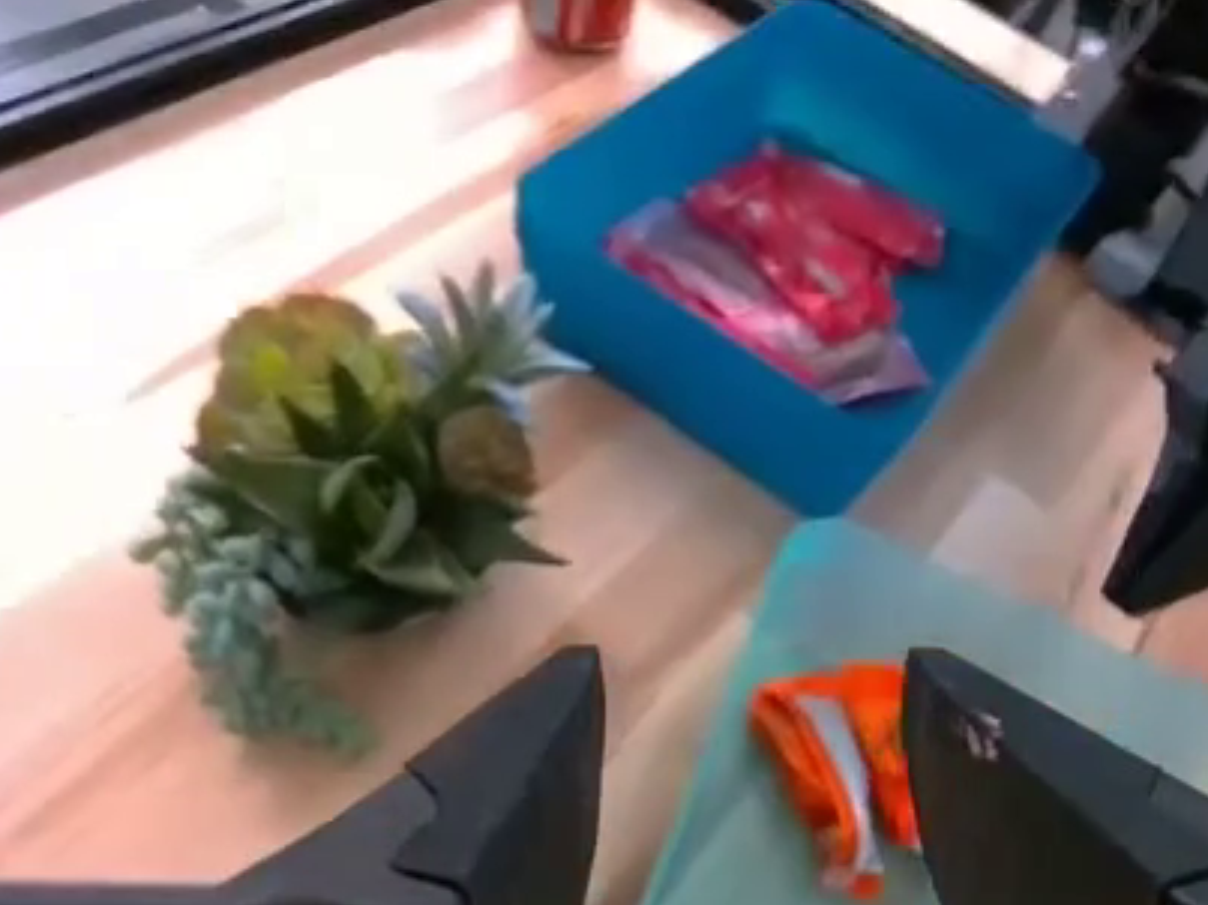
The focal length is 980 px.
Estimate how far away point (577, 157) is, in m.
0.400
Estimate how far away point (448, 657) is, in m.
0.338
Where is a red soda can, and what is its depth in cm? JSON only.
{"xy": [571, 28], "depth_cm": 54.1}
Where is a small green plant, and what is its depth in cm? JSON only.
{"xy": [346, 507], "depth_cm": 25.9}
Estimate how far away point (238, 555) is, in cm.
27.4
